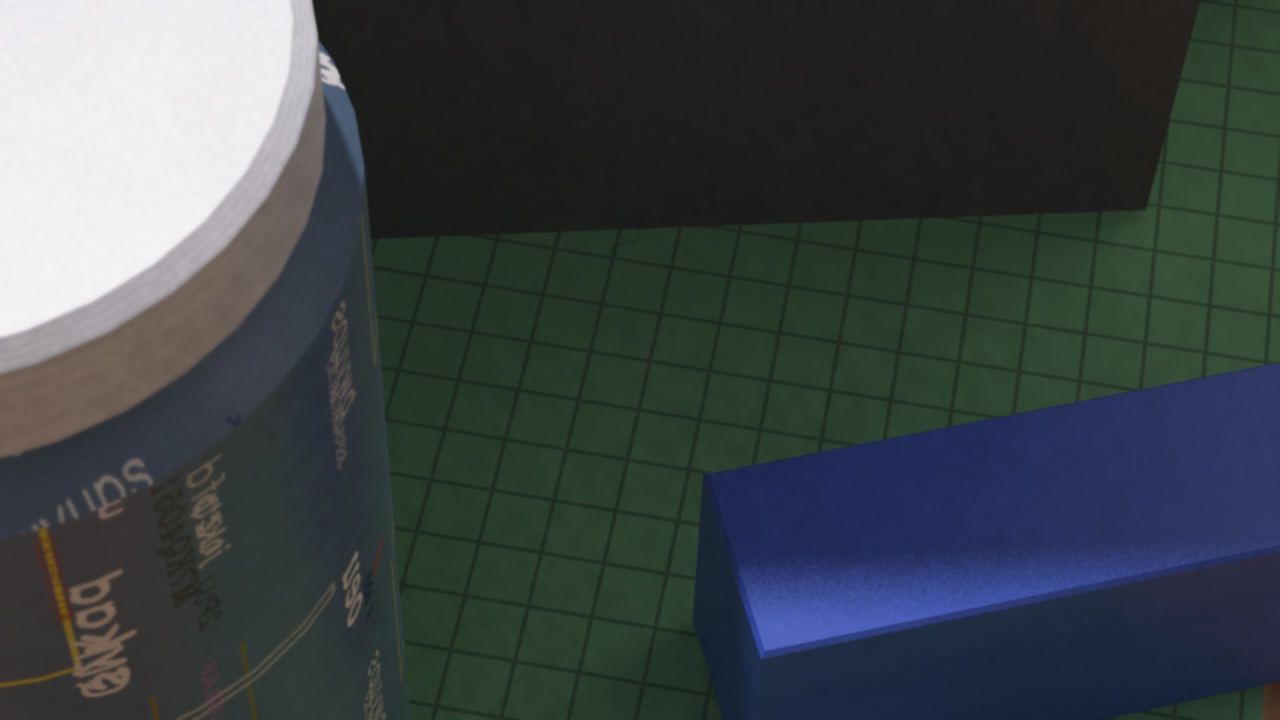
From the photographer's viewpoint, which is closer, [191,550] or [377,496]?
[191,550]

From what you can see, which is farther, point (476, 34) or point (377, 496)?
point (476, 34)

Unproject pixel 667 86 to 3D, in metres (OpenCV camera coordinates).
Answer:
(0.004, -0.037, 0.398)

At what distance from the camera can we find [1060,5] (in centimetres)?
39.0

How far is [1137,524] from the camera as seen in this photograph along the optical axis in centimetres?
35.2

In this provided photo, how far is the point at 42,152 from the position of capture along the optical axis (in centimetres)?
24.1

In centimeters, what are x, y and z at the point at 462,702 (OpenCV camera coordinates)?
(-2.3, 4.4, 37.5)

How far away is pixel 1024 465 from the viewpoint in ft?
1.169

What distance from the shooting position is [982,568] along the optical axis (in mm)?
347

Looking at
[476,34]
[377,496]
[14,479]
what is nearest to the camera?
[14,479]

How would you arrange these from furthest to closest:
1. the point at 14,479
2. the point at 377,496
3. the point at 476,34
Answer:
the point at 476,34 → the point at 377,496 → the point at 14,479

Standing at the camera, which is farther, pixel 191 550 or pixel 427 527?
pixel 427 527

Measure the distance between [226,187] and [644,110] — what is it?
0.549 feet

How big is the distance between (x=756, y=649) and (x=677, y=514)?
0.054 metres

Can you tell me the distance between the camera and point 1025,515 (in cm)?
35.2

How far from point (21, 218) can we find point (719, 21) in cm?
16.7

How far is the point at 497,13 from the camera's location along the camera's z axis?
15.11 inches

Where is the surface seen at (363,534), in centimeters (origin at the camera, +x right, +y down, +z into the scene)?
(-2.8, 1.7, 29.0)

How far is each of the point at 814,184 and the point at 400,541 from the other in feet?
0.264

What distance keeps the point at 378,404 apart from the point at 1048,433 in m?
0.105

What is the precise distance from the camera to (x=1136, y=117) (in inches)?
16.12

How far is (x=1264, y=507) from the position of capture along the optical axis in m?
0.353
